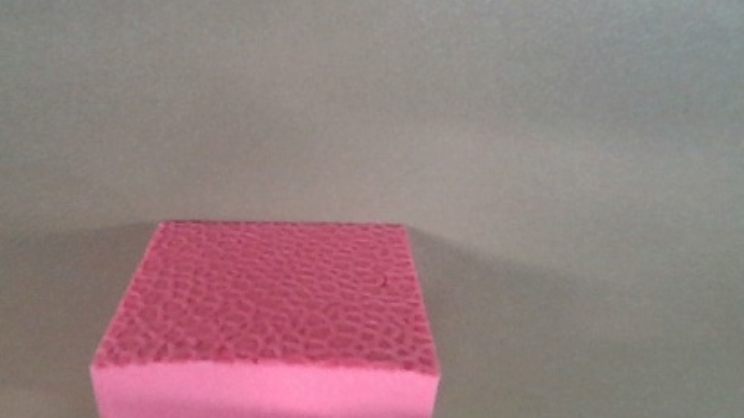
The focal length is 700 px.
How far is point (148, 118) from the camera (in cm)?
16.1
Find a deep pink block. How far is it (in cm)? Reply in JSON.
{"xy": [265, 370], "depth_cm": 11.0}
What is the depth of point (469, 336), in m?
0.18
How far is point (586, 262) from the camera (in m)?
0.17
